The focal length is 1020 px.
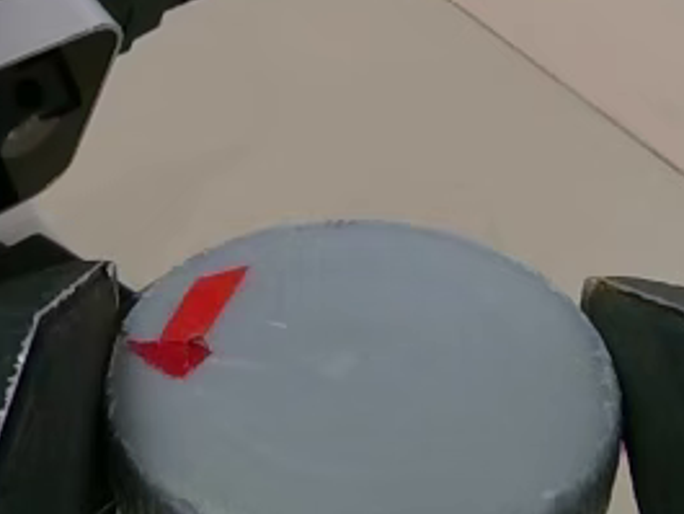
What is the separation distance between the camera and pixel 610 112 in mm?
440

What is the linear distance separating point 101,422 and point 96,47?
5.8 centimetres

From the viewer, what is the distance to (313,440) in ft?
0.283

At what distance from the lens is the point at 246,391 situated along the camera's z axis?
90 millimetres

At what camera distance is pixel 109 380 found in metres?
0.091

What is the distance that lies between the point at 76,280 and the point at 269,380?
1.9cm

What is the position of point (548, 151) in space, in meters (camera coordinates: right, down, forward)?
(0.082, -0.043, 0.412)

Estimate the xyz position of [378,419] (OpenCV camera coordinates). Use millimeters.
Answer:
(3, 14, 88)

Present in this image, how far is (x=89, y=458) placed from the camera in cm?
8.6

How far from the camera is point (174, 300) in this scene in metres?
0.101

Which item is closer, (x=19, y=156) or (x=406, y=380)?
(x=406, y=380)

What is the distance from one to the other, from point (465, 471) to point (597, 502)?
0.012m

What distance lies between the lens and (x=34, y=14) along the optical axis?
0.122 metres

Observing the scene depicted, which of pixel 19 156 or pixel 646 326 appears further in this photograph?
pixel 19 156

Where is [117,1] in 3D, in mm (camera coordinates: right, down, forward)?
(-34, -39, 152)

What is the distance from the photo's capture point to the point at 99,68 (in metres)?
0.134

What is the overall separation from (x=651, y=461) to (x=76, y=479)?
1.94 inches

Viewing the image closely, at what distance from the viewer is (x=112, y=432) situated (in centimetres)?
8.7
